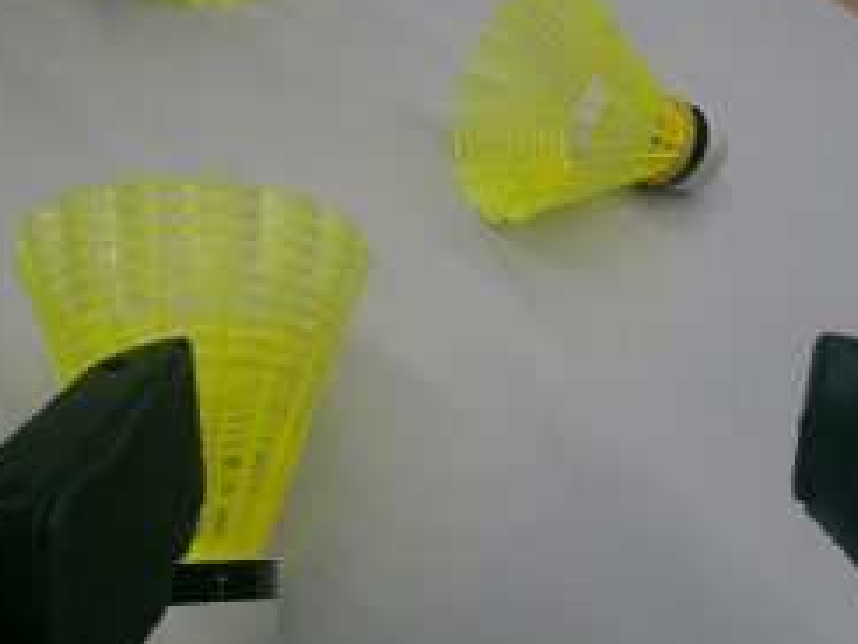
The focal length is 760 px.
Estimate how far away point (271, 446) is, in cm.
12.7
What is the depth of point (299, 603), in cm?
14.3
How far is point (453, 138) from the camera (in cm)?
23.7
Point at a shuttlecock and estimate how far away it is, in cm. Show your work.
Position in the image: (558, 61)
Edges: (478, 205), (639, 60)
Apparent size = √((639 - 478)² + (205 - 60)²) = 217 px
Physical size ≈ 5.8 cm
Distance = focal length · physical size / apparent size = 760 · 5.8 / 217 = 20.3 cm
